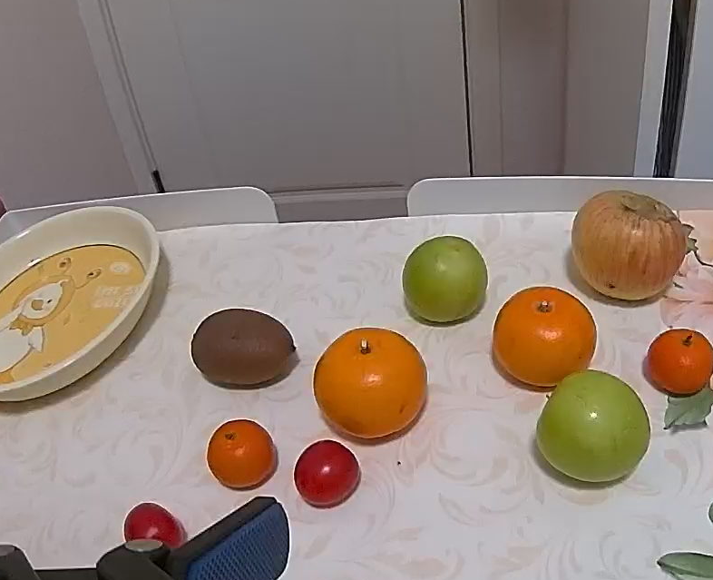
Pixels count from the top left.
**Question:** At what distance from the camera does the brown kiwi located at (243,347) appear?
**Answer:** 39.3 centimeters.

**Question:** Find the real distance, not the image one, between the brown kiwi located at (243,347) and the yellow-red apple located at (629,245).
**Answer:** 23.3 centimeters.

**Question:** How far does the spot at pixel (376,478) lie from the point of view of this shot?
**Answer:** 34.5 centimeters.

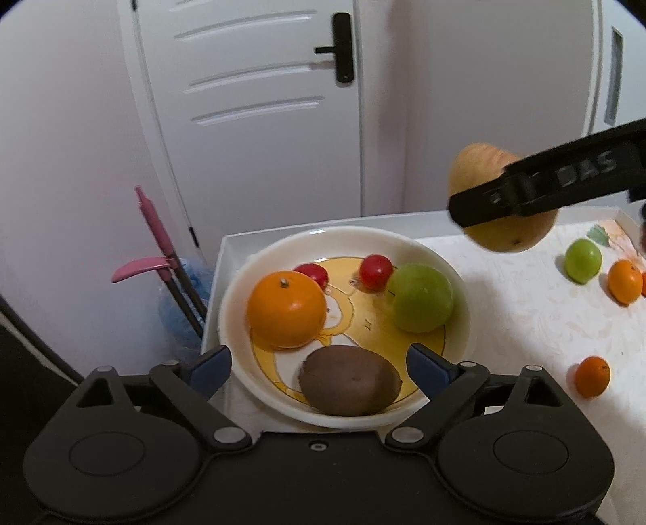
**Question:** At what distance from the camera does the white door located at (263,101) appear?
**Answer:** 92.3 centimeters.

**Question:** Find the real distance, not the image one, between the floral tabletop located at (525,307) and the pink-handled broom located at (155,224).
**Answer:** 45.7 centimeters.

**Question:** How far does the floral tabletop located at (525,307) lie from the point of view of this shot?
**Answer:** 24.8 centimeters.

